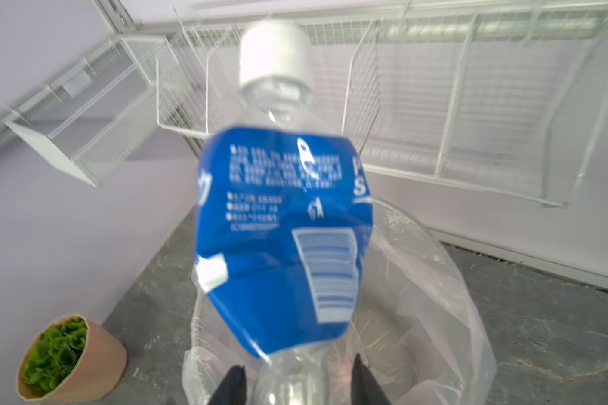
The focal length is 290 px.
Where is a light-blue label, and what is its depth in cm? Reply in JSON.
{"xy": [294, 303], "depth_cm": 9.3}
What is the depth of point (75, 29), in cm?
55.0
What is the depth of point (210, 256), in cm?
9.3
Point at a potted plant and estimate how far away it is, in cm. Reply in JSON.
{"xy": [73, 362], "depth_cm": 51.5}
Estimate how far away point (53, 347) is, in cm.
51.8
